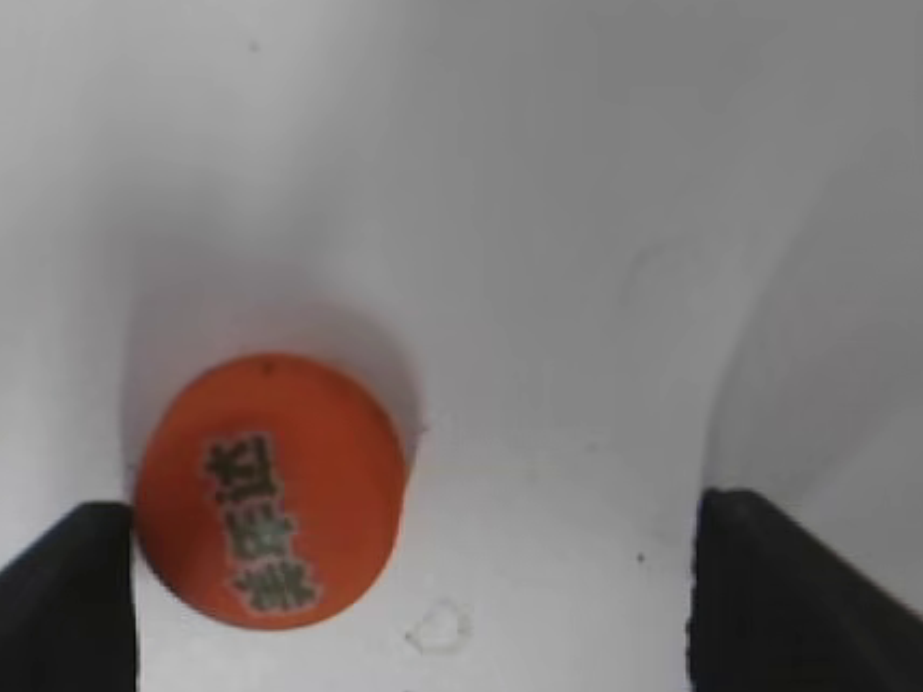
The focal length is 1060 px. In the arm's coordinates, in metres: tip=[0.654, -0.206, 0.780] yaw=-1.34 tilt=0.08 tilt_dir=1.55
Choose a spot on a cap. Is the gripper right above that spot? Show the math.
Cap: at (268, 490)
Going straight down, the gripper lands at: (419, 556)
Offset right in the image: about -0.015 m
Offset up in the image: about 0.015 m
Image right, in the arm's axes = (cos(yaw), sin(yaw)) = (cos(-1.34), sin(-1.34)) = (0.229, -0.973)
Image up, in the arm's axes = (-sin(yaw), cos(yaw)) = (0.973, 0.229)
Move = offset right * image right + offset up * image up = -0.015 * (0.229, -0.973) + 0.015 * (0.973, 0.229) = (0.011, 0.018) m
Target = tip + move = (0.654, -0.206) + (0.011, 0.018) = (0.665, -0.188) m
Distance to move = sqrt(0.011^2 + 0.018^2) = 0.021 m
Lined up (within 0.02 m)? 0.021 >= 0.02, so no
